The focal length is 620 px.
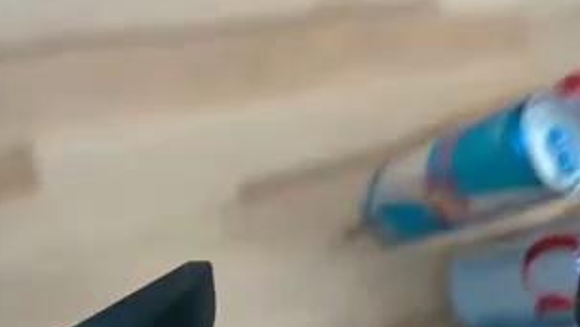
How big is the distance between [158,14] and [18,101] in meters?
0.092

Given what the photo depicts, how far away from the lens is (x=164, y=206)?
1.047 ft

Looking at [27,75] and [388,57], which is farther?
[388,57]

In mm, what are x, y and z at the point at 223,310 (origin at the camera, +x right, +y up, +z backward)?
(-33, -76, -317)

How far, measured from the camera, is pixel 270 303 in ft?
1.082

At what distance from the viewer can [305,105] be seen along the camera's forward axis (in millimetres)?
382

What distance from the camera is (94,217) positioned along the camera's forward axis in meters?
0.302

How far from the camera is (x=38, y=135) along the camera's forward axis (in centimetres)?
30.2

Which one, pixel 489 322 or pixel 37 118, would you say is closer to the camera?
pixel 37 118

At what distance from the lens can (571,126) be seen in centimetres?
29.0

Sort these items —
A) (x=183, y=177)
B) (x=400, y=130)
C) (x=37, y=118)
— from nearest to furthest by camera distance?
(x=37, y=118), (x=183, y=177), (x=400, y=130)

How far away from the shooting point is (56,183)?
0.981 ft

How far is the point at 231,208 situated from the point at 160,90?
7.4 cm

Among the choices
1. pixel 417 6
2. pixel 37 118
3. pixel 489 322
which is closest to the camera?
pixel 37 118

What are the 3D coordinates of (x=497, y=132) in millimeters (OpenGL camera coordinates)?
(99, 15, -288)

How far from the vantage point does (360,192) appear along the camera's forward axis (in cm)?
37.9

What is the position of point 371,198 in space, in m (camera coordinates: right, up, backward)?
(0.050, -0.022, -0.372)

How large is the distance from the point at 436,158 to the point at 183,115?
0.138 meters

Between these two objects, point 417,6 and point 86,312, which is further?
point 417,6

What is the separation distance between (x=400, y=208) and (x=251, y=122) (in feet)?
0.322

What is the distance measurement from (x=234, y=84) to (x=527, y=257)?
0.194m

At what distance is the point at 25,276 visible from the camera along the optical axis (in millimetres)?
281

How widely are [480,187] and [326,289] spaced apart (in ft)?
0.352
